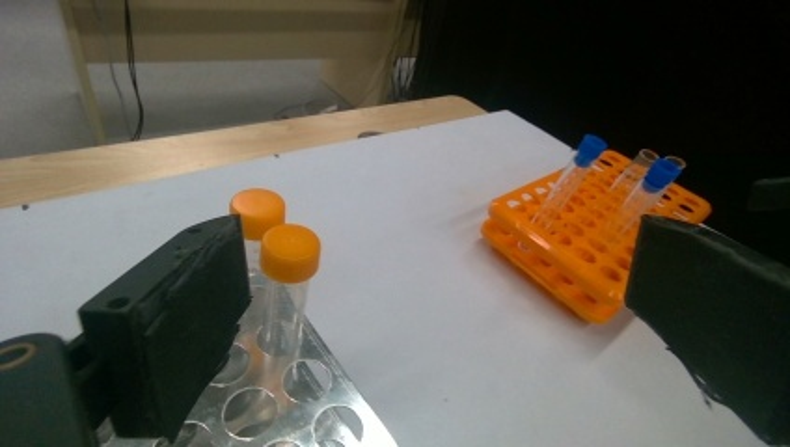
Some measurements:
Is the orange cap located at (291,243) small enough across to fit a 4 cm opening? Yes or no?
yes
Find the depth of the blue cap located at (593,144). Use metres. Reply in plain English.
Measured from the camera, the blue cap located at (593,144) is 0.281 m away.
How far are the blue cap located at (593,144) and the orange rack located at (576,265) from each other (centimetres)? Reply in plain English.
In the real scene, the blue cap located at (593,144) and the orange rack located at (576,265) are separated by 8.7 cm, point to point.
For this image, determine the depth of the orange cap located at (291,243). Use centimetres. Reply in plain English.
The range from the camera to the orange cap located at (291,243) is 14.2 cm.
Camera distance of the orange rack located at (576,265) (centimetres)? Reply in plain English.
The orange rack located at (576,265) appears at a camera distance of 29.6 cm.
